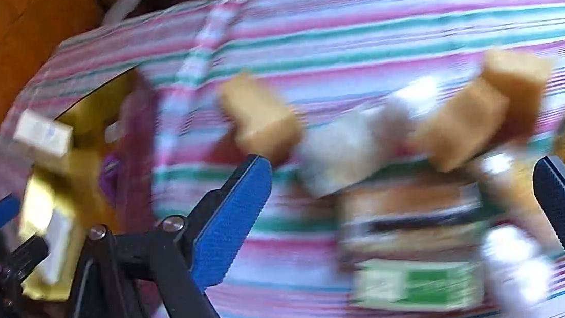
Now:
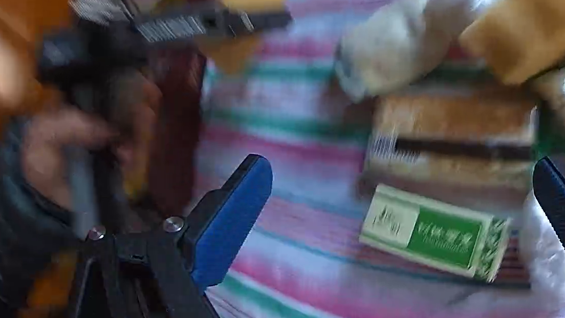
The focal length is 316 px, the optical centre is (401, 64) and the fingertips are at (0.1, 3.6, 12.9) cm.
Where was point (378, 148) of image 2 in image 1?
[348, 233]
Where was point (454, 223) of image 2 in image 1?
[429, 274]
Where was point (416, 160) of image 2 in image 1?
[382, 237]
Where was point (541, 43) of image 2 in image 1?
[472, 136]
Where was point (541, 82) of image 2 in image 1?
[472, 164]
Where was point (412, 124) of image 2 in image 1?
[375, 210]
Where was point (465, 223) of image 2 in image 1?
[438, 272]
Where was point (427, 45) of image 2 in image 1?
[380, 148]
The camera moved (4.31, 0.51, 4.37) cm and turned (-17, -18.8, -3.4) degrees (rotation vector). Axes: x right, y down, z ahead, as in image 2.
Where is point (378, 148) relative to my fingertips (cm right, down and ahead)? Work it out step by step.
In image 1: (348, 233)
Lens distortion: too large to triangulate
Estimated depth ≈ 17.6 cm
Right of the camera = (x − centre x) × depth ÷ focal length = (378 − 401) × 17.6 ÷ 316 = -1.3 cm
Down from the camera = (y − centre y) × depth ÷ focal length = (148 − 64) × 17.6 ÷ 316 = 4.7 cm
From the fingertips = (right, down, depth) − fingertips = (-1.3, 4.7, 17.6) − (0.1, 3.6, 12.9) = (-1.4, 1.1, 4.7) cm
Between the fingers? no
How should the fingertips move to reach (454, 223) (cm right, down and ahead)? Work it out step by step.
In image 1: (429, 274)
Lens distortion: too large to triangulate
Estimated depth ≈ 13.3 cm
Right of the camera ≈ 2.5 cm
Down from the camera ≈ 7.4 cm
From the fingertips = (right, down, depth) − fingertips = (2.5, 7.4, 13.3) − (0.1, 3.6, 12.9) = (2.4, 3.8, 0.4) cm
Between the fingers? no
